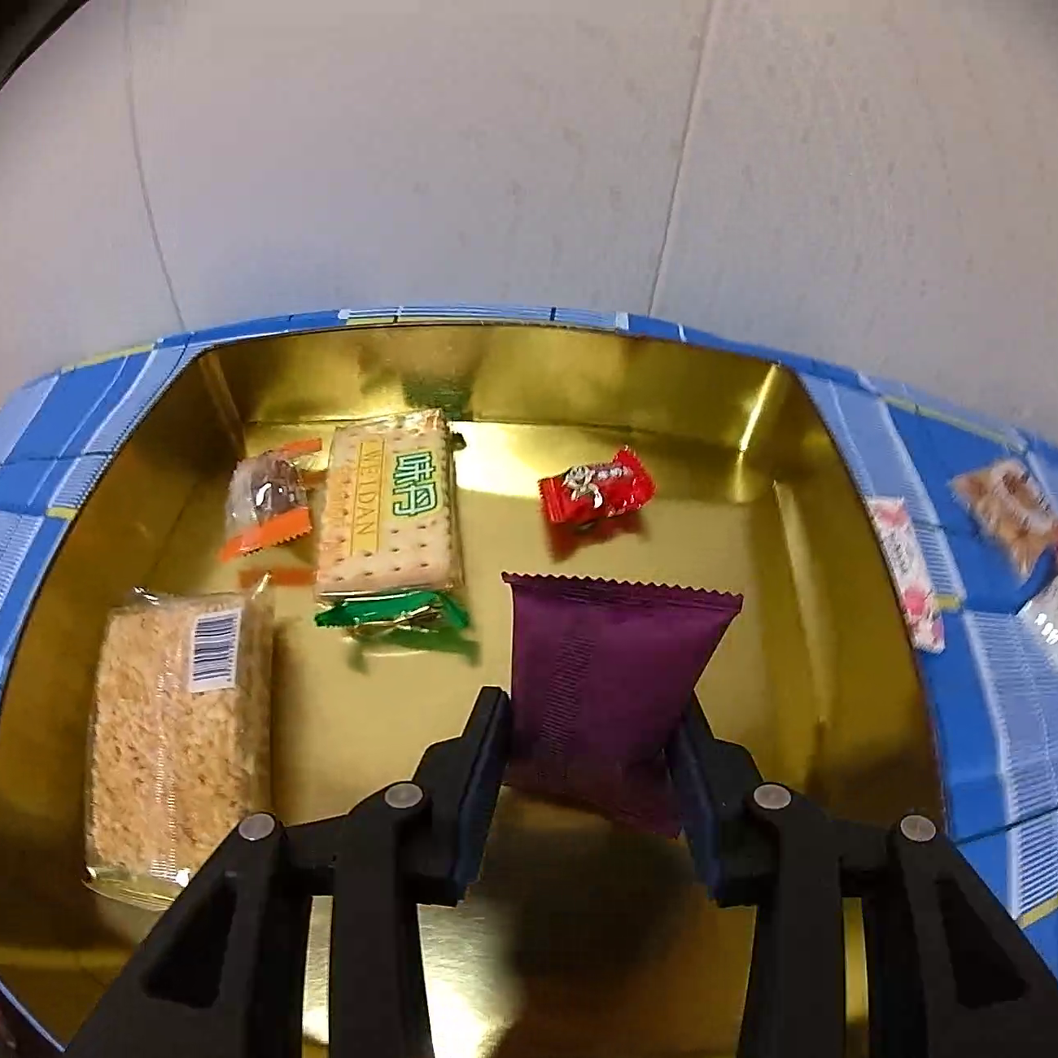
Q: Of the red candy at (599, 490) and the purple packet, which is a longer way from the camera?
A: The red candy is more distant.
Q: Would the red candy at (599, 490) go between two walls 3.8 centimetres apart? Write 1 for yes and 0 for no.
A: 1
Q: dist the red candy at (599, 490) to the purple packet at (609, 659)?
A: Just about 9.4 centimetres.
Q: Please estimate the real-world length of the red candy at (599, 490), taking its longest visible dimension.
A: About 4.1 centimetres, I think.
